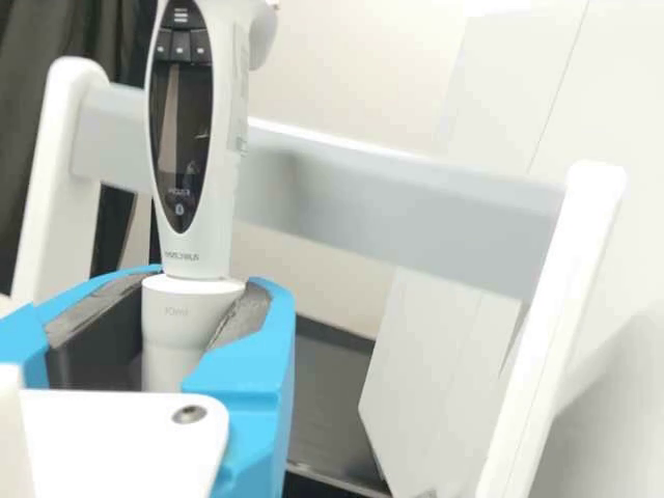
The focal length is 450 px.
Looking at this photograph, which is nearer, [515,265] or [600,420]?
[515,265]

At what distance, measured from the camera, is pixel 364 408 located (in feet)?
1.748

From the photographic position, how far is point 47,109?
252 mm

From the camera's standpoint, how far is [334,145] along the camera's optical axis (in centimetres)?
20.6

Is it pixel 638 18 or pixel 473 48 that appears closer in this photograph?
pixel 638 18

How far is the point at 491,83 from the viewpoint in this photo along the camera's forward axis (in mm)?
363

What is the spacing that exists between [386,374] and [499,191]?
1.098ft

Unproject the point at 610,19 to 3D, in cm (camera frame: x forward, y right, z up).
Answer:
(26.0, 15.6, 13.1)

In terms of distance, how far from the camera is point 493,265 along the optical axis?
19.5 centimetres

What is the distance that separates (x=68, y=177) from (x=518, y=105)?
11.68 inches

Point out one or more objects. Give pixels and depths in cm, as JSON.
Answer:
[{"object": "pipette", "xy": [202, 239], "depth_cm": 12.0}]

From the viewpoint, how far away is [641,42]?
23.9 centimetres

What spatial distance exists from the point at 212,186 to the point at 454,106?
350 mm

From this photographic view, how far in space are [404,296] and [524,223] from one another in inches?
11.14

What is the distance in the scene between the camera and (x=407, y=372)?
17.33 inches

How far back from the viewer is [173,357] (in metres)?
0.119

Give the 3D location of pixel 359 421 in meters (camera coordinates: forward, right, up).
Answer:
(0.598, 0.031, -0.228)

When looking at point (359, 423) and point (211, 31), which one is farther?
point (359, 423)
